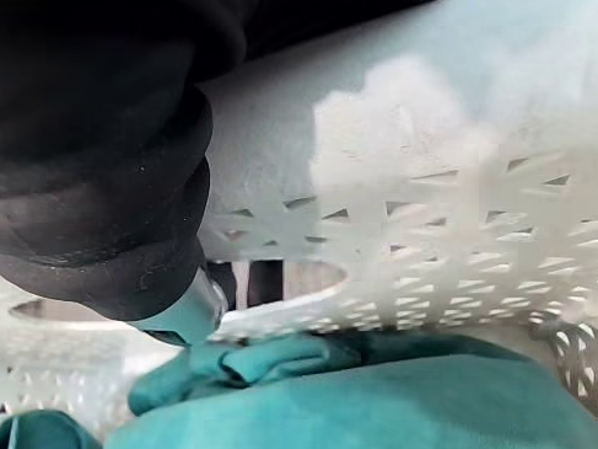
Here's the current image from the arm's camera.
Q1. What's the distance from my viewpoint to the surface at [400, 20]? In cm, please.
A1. approx. 7.2 centimeters

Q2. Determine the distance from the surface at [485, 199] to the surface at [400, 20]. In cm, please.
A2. approx. 4.3 centimeters

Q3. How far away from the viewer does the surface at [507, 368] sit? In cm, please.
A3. approx. 15.8 centimeters

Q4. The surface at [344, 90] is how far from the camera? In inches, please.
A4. approx. 2.8 inches

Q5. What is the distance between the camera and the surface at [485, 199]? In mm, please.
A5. approx. 89 millimeters

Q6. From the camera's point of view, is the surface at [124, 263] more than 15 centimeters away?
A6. nope

